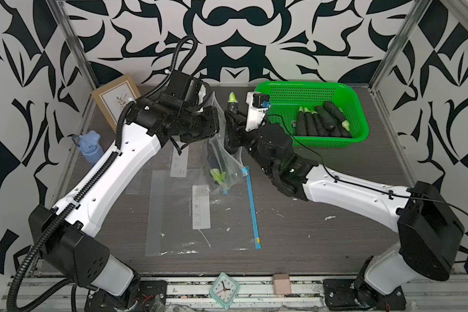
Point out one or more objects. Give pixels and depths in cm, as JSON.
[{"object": "near clear zip-top bag", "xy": [214, 219], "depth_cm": 88.6}, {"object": "mint square clock", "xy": [225, 289], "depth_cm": 74.8}, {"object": "small pink block", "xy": [281, 281], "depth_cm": 76.6}]
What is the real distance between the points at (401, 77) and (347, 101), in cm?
22.6
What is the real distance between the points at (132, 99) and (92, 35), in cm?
67.4
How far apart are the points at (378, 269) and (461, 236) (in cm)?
18.8
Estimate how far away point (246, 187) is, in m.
0.944
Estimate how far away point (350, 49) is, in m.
1.143
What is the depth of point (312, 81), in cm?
125.7
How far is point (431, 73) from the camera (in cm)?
95.0
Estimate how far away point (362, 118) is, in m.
1.014
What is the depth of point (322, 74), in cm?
123.7
